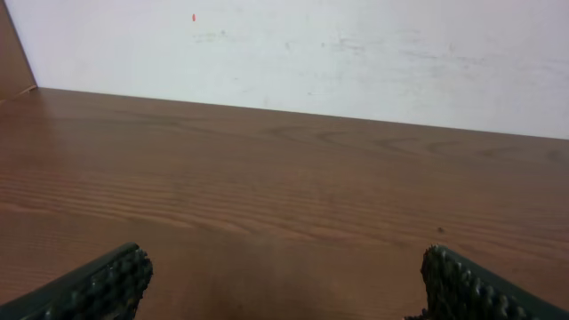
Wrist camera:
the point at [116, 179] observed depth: 0.375 metres.
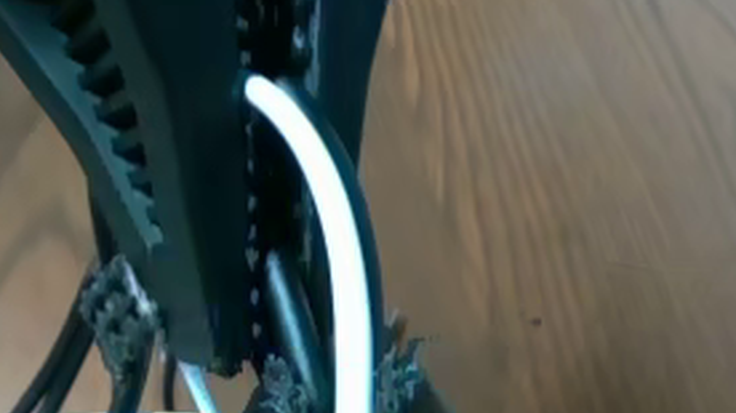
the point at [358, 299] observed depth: 0.088 metres.
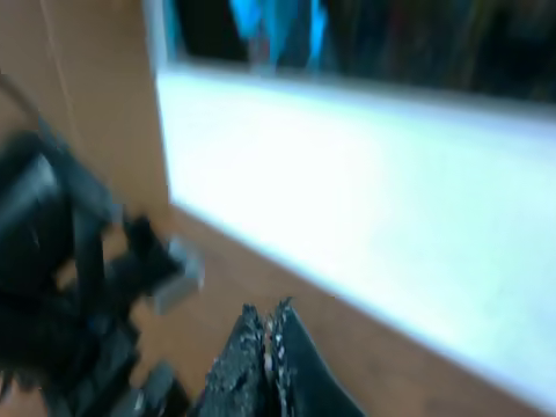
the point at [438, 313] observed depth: 0.610 metres.
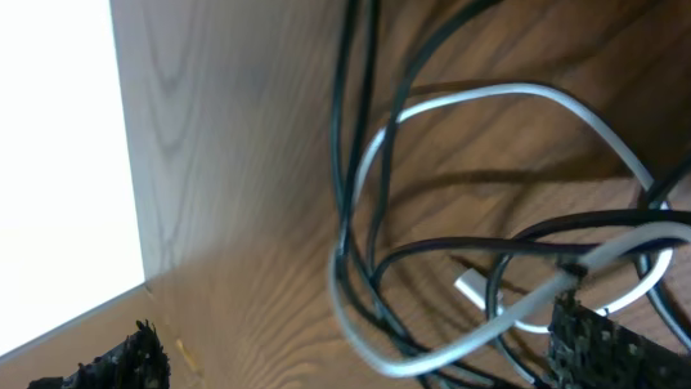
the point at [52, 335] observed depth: 0.721 metres.
